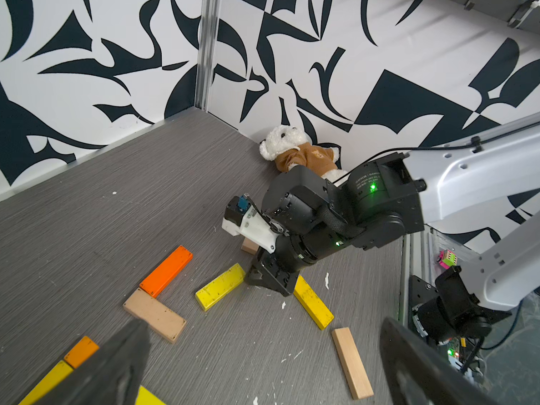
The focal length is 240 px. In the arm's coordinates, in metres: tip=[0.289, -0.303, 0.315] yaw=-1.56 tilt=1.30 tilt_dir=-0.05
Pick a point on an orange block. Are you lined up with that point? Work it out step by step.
Orange block: pixel (162, 275)
Going straight down, the gripper lands: below the picture
Gap right in the picture ~ -0.090 m
Gap up in the picture ~ 0.171 m
Picture right, in the arm's axes = (cos(yaw), sin(yaw)) = (cos(-1.56), sin(-1.56)) = (0.011, -1.000)
Picture up, in the arm's axes = (-sin(yaw), cos(yaw)) = (1.000, 0.011)
Move = gap right * picture right + gap up * picture up = -0.090 * (0.011, -1.000) + 0.171 * (1.000, 0.011) = (0.170, 0.092) m
Goal = tip + move = (0.289, -0.303) + (0.170, 0.092) = (0.459, -0.211) m
Length of the move = sqrt(0.170**2 + 0.092**2) = 0.193 m
Lined up (within 0.02 m)? 0.193 >= 0.02, so no
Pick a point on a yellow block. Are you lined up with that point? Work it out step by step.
Yellow block: pixel (231, 278)
Going straight down, the gripper lands: below the picture
Gap right in the picture ~ 0.023 m
Gap up in the picture ~ 0.185 m
Picture right, in the arm's axes = (cos(yaw), sin(yaw)) = (cos(-1.56), sin(-1.56)) = (0.011, -1.000)
Picture up, in the arm's axes = (-sin(yaw), cos(yaw)) = (1.000, 0.011)
Move = gap right * picture right + gap up * picture up = 0.023 * (0.011, -1.000) + 0.185 * (1.000, 0.011) = (0.185, -0.021) m
Goal = tip + move = (0.289, -0.303) + (0.185, -0.021) = (0.474, -0.324) m
Length of the move = sqrt(0.185**2 + (-0.021)**2) = 0.186 m
Lined up (within 0.02 m)? 0.186 >= 0.02, so no
